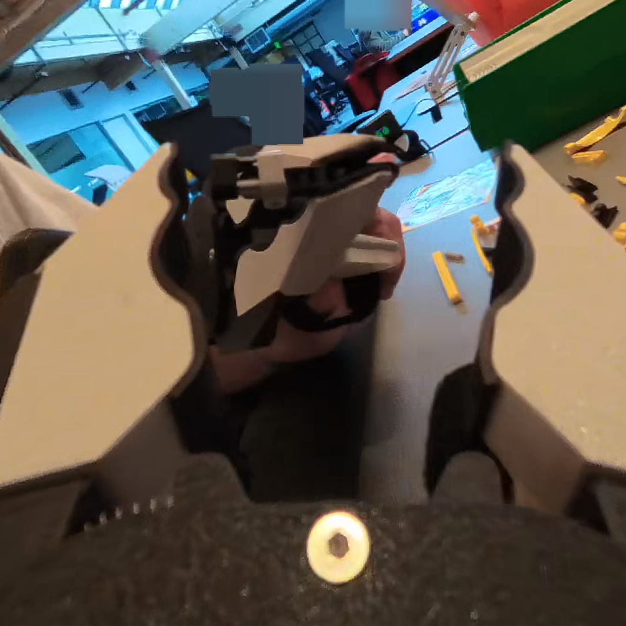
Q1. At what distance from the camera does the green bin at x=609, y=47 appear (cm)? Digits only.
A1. 44

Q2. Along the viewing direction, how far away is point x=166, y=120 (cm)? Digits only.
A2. 120

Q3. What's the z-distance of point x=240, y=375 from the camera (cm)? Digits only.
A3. 43

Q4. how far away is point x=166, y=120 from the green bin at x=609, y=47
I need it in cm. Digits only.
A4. 103

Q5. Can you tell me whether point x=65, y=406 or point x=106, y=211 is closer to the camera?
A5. point x=65, y=406

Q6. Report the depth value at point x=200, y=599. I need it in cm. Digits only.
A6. 5

